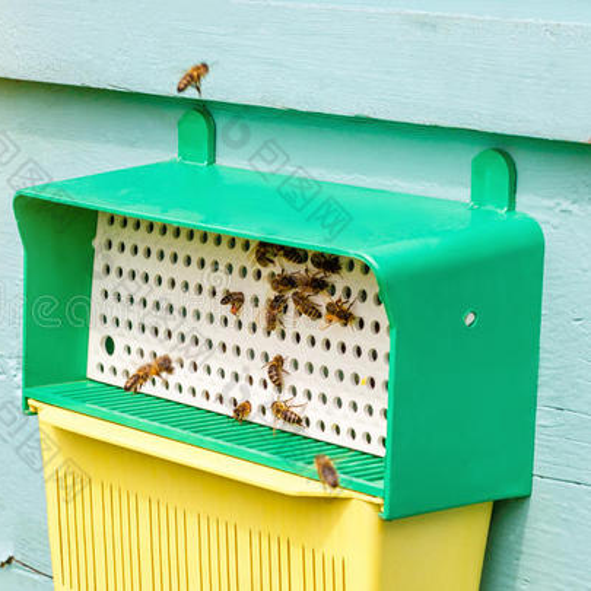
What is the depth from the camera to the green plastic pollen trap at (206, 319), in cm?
98.9
